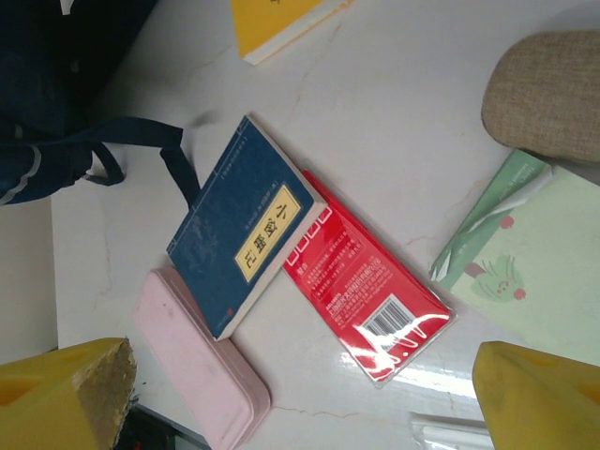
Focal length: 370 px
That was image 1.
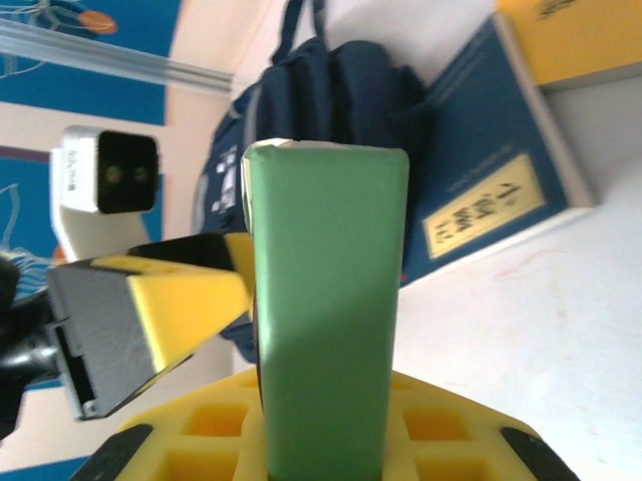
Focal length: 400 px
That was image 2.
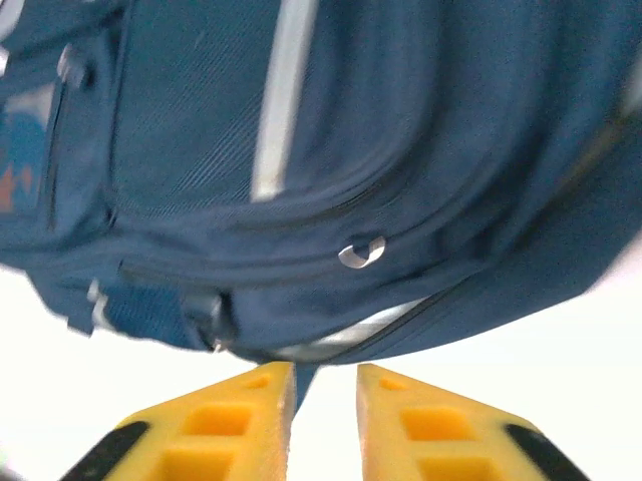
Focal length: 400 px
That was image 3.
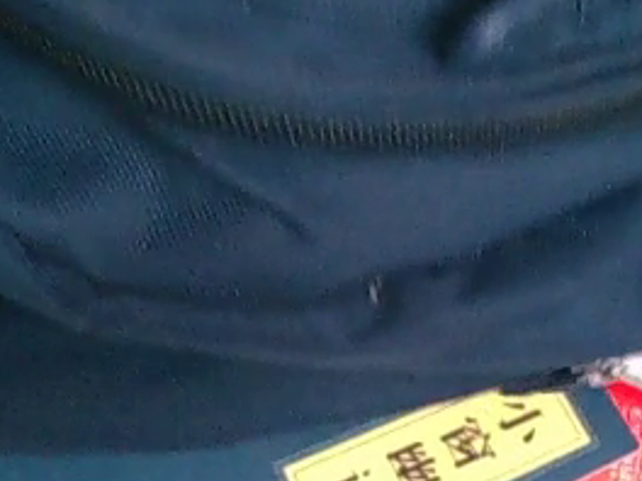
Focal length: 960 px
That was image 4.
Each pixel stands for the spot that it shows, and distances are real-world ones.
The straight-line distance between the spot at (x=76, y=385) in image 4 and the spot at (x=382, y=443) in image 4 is 4.3 inches.
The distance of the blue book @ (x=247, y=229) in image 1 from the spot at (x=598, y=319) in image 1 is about 10.0 inches.
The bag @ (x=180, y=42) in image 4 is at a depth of 5.4 inches.
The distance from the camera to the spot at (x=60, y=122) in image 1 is 14.0 inches.
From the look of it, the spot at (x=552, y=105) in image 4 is 6.4 inches from the camera.
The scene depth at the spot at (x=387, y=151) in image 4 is 5.9 inches.
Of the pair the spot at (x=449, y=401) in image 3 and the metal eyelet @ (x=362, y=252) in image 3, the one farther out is the metal eyelet @ (x=362, y=252) in image 3.
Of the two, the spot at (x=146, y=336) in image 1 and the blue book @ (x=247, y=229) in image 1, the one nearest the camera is the blue book @ (x=247, y=229) in image 1.
